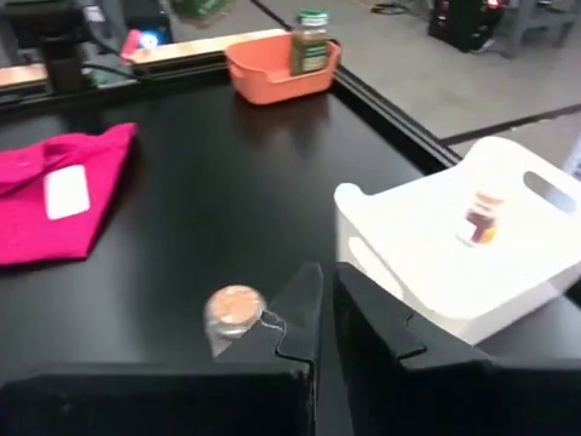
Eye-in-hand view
From the look of it, the surface at x=559, y=285 is 30.3cm from the camera.
From the look of it, the surface at x=351, y=173 is 46.0cm from the camera.
From the look of it, the surface at x=424, y=86 is 253.7cm from the camera.
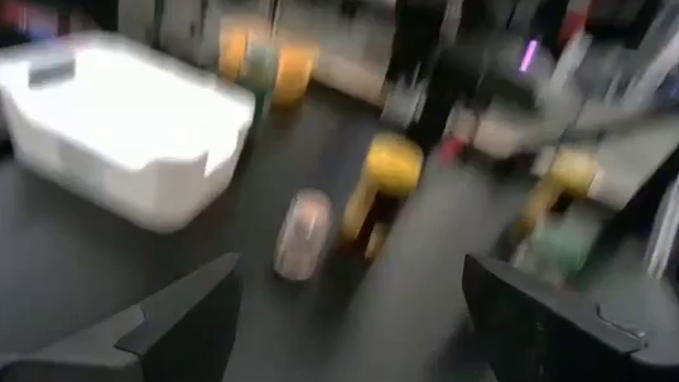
From the look of it, the surface at x=545, y=11 is 31.0cm from the camera.
From the look of it, the surface at x=442, y=308 is 38.4cm from the camera.
From the look of it, the surface at x=111, y=274 is 30.0cm from the camera.
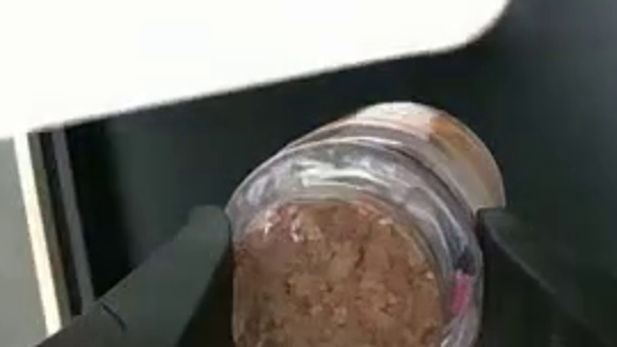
From the look of it, the surface at x=325, y=254 is 9.4cm from the camera.
From the look of it, the surface at x=460, y=55 is 27.5cm from the camera.
From the look of it, the surface at x=211, y=320 is 7.3cm from the camera.
